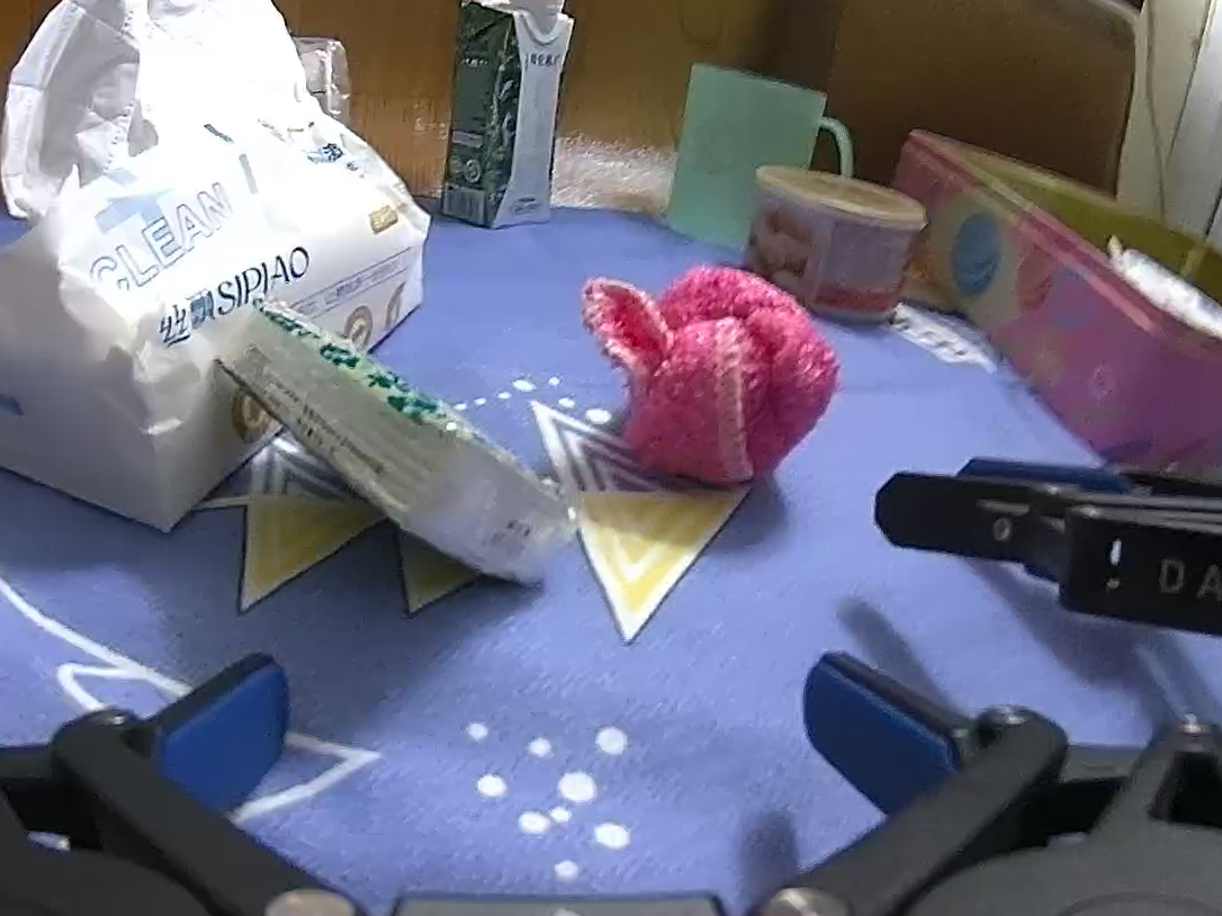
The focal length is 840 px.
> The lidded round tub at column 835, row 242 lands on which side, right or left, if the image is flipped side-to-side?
left
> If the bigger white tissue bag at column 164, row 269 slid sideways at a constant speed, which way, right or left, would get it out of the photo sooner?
left
